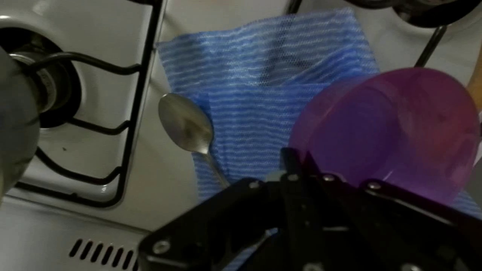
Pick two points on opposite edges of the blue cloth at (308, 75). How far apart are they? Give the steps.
Real size ≈ 14.7 cm
Edge pixels: (206, 113), (371, 52)
Size in pixels = √((371 − 206)² + (113 − 52)²) = 176 px
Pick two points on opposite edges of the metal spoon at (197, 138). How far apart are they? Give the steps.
Real size ≈ 3.4 cm
Edge pixels: (186, 150), (211, 126)
Size in pixels = √((211 − 186)² + (150 − 126)²) = 35 px
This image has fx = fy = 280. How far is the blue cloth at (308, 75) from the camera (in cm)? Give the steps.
Distance from the camera = focal length × real size ÷ size in pixels = 280 × 14.7 ÷ 176 = 23.4 cm
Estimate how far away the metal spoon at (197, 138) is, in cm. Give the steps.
Distance from the camera = focal length × real size ÷ size in pixels = 280 × 3.4 ÷ 35 = 27.2 cm
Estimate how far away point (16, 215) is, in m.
0.30
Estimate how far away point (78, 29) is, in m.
0.26
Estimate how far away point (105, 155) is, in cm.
30.7
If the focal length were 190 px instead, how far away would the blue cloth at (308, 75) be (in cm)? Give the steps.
Distance from the camera = focal length × real size ÷ size in pixels = 190 × 14.7 ÷ 176 = 15.9 cm
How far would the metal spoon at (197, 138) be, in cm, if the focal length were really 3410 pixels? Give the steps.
Distance from the camera = focal length × real size ÷ size in pixels = 3410 × 3.4 ÷ 35 = 331.3 cm
